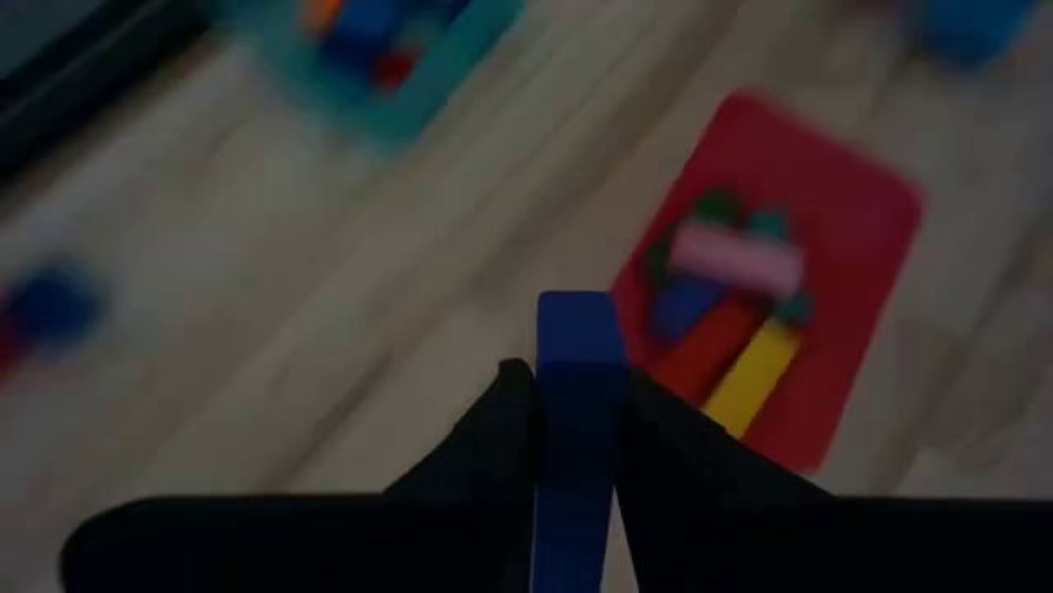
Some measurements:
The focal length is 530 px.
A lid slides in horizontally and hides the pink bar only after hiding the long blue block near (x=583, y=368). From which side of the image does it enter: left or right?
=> left
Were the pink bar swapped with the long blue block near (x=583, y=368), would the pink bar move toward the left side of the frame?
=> yes
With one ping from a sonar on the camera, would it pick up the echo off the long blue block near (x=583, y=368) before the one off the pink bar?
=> yes
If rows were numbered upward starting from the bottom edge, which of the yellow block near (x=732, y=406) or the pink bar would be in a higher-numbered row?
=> the pink bar
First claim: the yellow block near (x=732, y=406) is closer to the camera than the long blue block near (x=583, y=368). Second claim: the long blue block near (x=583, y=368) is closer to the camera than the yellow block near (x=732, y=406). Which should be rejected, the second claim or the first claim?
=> the first claim
